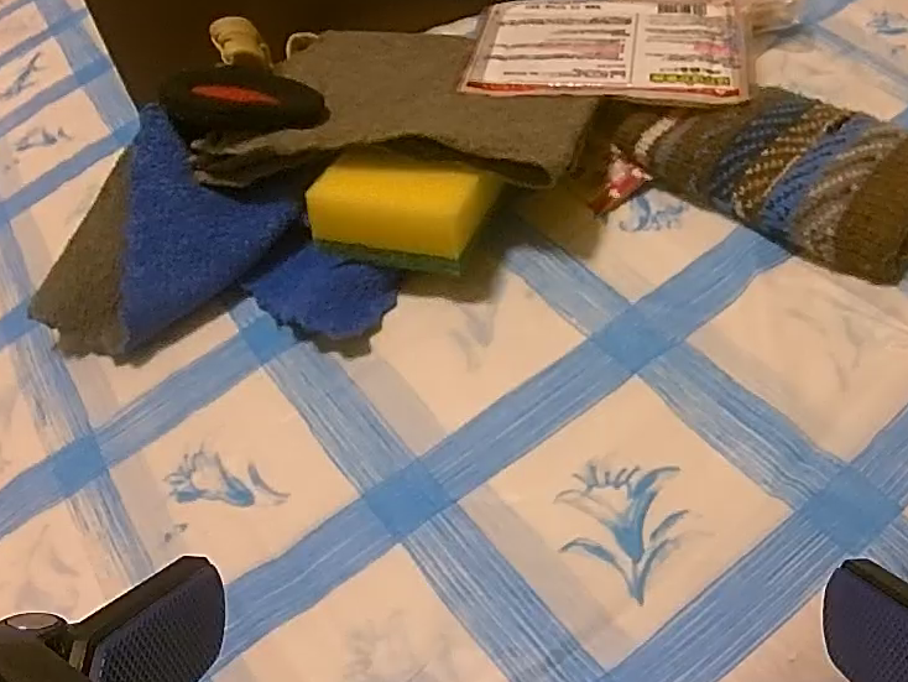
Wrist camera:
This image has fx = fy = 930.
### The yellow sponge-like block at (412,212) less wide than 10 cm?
Yep

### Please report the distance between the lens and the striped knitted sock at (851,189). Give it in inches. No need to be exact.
The camera is 15 in from the striped knitted sock at (851,189).

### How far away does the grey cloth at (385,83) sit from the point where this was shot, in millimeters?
Roughly 446 mm from the viewpoint.

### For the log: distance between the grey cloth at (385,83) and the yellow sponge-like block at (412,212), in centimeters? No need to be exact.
About 10 cm apart.

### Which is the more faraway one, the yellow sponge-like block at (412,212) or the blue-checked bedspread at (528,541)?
That would be the yellow sponge-like block.

